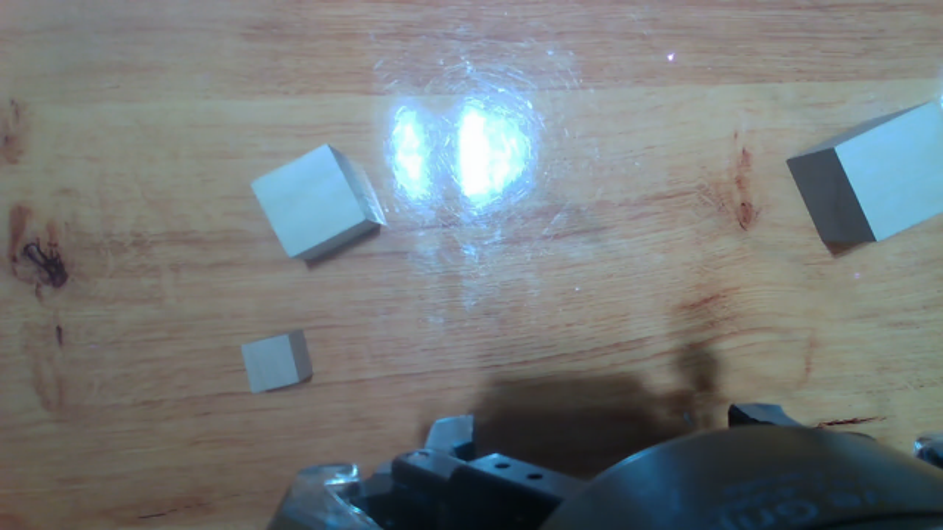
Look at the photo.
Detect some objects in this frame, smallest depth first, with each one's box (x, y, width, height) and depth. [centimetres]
1. white cube block: [788, 100, 155, 143]; 36.4 cm
2. white cube block: [252, 144, 130, 115]; 37.8 cm
3. white cube block: [242, 330, 70, 63]; 39.8 cm

